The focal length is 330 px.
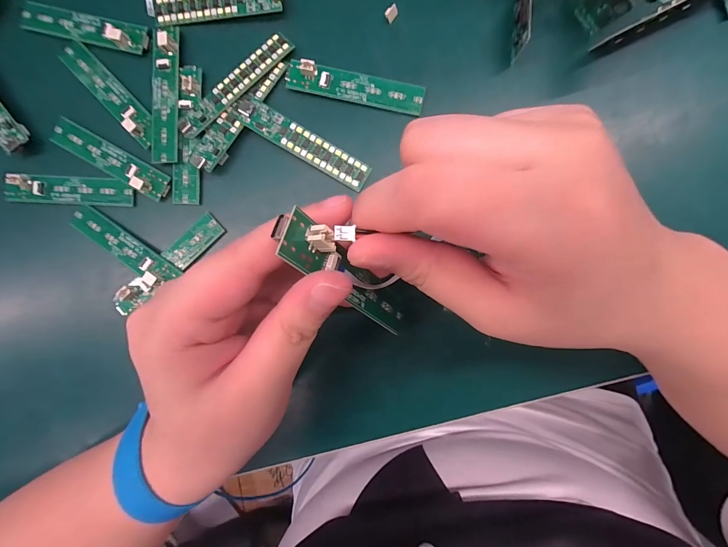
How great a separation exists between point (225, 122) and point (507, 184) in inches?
7.14

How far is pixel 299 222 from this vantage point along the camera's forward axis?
102 millimetres

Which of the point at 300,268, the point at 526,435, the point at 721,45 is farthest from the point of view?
the point at 526,435

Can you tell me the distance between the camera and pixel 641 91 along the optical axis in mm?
192

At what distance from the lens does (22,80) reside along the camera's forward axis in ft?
0.668

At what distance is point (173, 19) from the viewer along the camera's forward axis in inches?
7.87

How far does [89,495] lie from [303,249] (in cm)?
20.4

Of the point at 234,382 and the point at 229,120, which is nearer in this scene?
the point at 234,382

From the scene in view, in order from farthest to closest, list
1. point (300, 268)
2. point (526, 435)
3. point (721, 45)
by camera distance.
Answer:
point (526, 435) > point (721, 45) > point (300, 268)

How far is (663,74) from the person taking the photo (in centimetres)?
19.2

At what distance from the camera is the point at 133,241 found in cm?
20.5

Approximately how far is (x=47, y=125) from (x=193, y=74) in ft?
0.328

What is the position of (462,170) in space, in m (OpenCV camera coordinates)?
(0.025, -0.026, 0.082)

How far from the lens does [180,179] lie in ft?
0.672

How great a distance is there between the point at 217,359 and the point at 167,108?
172mm

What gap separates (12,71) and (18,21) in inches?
1.27

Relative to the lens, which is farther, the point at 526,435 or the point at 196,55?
the point at 526,435

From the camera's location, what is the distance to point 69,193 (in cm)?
20.5

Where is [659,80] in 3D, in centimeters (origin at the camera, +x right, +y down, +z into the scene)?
(17.4, -11.4, 19.2)

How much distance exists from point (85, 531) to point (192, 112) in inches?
9.63

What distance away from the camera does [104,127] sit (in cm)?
20.4

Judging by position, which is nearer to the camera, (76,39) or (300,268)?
(300,268)

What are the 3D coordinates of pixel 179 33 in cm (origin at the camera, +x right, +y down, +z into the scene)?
(-11.3, -14.7, 20.0)
